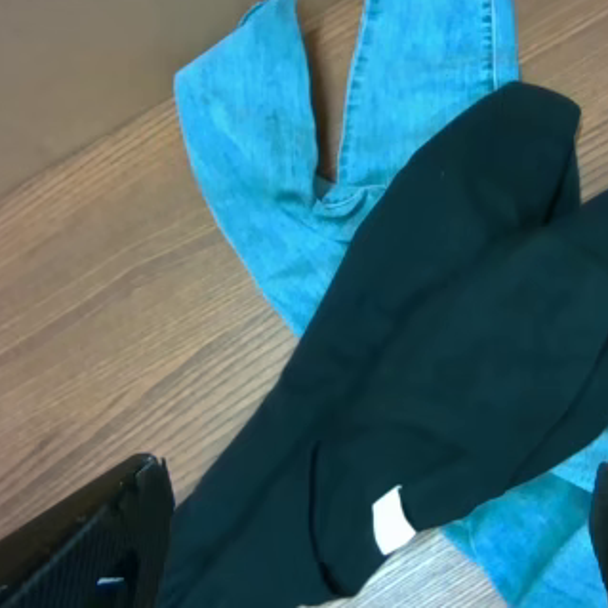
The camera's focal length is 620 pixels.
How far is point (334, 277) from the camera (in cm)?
48.4
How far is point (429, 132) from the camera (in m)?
0.526
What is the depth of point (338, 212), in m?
0.518
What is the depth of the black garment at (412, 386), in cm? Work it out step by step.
Actual span ≈ 19.1 cm
Endpoints: (315, 317), (535, 474)
Span in the image = √((535 − 315)² + (474 − 317)²) = 270 px
Distance from the camera = focal length × actual span ÷ span in the image = 620 × 19.1 ÷ 270 = 43.9 cm
